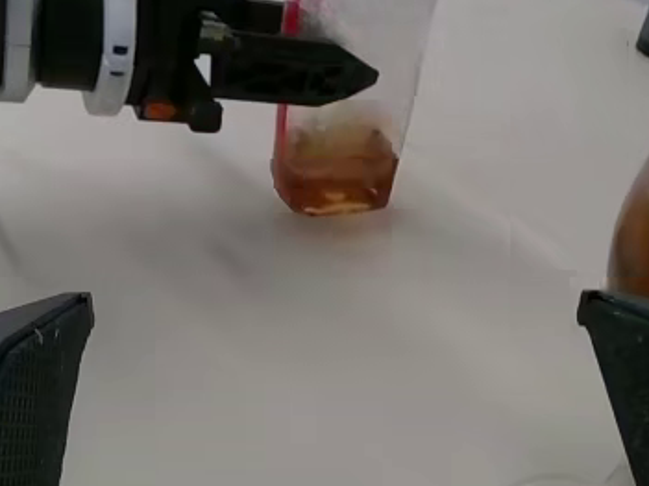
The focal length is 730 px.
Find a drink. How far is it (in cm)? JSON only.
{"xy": [333, 183], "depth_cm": 35.8}
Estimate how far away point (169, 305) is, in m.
0.307
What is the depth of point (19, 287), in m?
0.309
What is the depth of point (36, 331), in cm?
8.4
